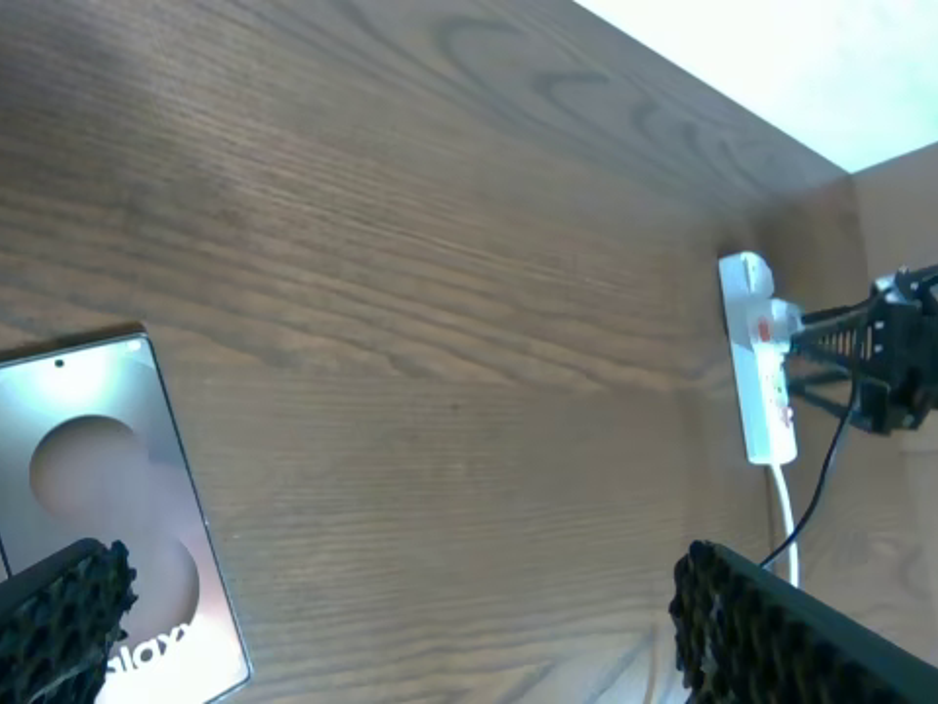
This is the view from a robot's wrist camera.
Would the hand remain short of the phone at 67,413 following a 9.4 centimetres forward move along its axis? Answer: yes
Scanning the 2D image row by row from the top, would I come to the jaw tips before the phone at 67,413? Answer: no
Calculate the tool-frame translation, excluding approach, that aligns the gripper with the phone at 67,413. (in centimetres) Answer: left by 13.7 centimetres; down by 6.4 centimetres
